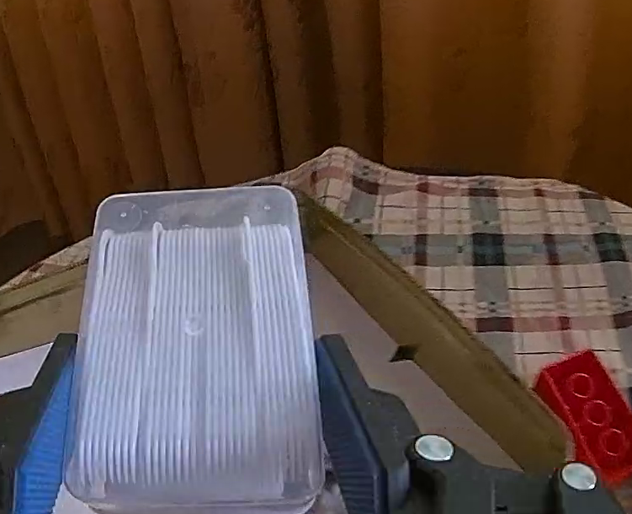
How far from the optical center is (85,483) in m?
0.093

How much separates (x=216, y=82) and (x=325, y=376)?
0.574 m

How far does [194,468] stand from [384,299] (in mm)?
160

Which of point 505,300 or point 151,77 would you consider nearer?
point 505,300

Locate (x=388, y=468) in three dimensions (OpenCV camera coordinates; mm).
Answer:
(13, 34, 79)

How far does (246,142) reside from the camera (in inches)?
26.20

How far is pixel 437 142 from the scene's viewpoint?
0.547m

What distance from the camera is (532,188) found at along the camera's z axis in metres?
0.330

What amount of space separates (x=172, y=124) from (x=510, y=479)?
72.6 cm

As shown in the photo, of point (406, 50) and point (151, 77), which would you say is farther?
point (151, 77)

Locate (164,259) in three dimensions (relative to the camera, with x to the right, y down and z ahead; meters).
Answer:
(-0.035, 0.001, 0.116)

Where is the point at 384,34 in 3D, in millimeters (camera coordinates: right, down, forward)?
(76, -218, 486)

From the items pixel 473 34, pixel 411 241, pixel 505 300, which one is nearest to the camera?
pixel 505 300

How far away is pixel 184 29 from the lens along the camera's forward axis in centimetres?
59.6

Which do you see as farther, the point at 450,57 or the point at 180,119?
the point at 180,119

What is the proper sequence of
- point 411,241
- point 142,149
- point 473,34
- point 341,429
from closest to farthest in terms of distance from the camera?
1. point 341,429
2. point 411,241
3. point 473,34
4. point 142,149

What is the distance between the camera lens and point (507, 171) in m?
0.521

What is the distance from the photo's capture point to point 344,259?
10.23 inches

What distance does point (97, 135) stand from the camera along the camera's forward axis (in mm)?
869

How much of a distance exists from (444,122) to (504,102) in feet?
0.234

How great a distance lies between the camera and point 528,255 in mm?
287

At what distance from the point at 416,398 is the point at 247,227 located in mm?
135

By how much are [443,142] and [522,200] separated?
242mm
